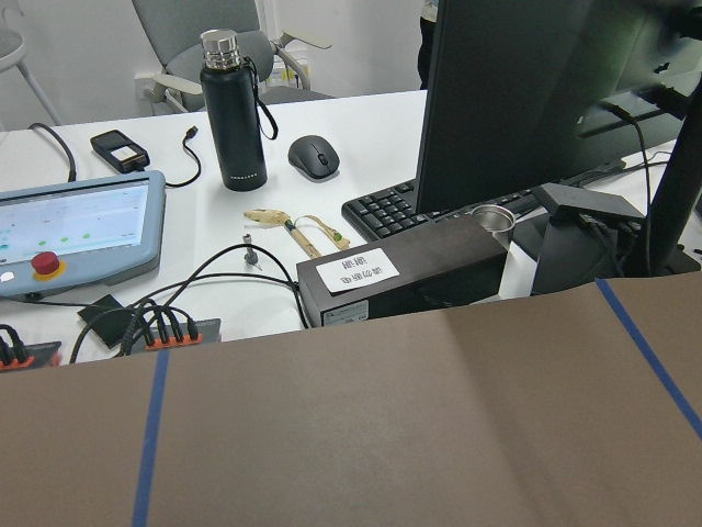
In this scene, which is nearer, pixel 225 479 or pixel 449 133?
pixel 225 479

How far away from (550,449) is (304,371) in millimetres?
192

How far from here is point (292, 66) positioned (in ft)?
5.952

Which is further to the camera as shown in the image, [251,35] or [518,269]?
[251,35]

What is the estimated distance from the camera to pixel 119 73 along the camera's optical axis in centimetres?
207.1

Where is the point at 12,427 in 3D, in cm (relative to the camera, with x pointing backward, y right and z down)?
(-38.0, -25.6, 12.5)

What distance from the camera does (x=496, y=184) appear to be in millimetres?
522

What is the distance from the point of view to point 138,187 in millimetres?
752

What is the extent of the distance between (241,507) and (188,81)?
4.342ft

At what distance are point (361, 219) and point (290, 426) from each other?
381 millimetres

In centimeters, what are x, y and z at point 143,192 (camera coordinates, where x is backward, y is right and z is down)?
(-74.0, -30.5, -10.1)

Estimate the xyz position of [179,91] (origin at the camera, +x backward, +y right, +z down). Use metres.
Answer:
(-1.535, -0.524, -0.515)

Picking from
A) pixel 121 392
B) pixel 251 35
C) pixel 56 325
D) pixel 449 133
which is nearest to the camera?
pixel 121 392

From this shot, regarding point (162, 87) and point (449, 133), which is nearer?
point (449, 133)

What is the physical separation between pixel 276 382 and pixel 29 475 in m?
0.182

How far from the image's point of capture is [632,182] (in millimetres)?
765

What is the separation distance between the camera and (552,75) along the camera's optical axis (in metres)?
0.452

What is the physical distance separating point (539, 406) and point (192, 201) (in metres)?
0.583

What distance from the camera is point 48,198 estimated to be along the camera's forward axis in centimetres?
73.9

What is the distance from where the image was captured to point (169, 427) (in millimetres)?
378

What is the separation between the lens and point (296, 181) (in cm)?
80.7

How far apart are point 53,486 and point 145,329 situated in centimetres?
18.3

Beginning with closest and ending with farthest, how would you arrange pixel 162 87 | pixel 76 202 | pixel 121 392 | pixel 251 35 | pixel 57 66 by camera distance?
pixel 121 392
pixel 76 202
pixel 162 87
pixel 251 35
pixel 57 66
